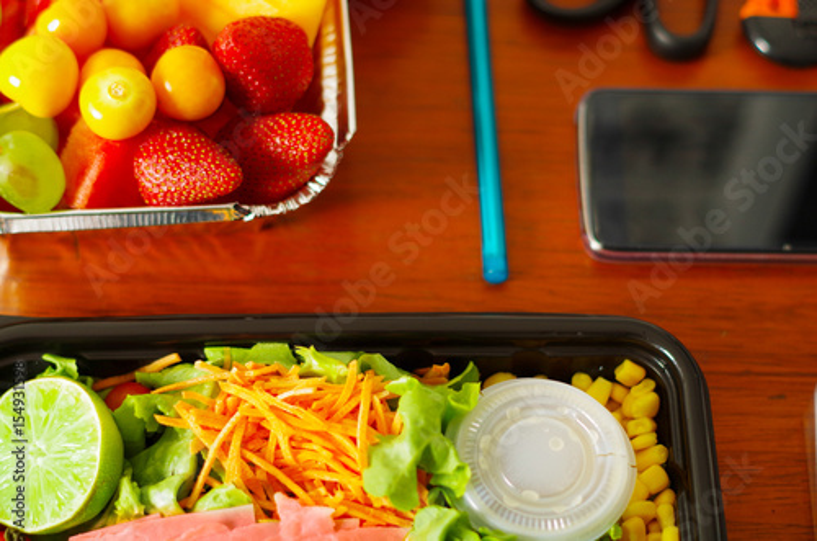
To grasp the watermelon chunk at pixel (98, 170), the gripper must open about four centimetres.
The strawberry at pixel (276, 152) has a width of three centimetres.
The distance between the lens and the green lettuce leaf at pixel (420, 443) is forty-three centimetres.
The watermelon chunk at pixel (98, 170) has a depth from the camera of forty-nine centimetres.
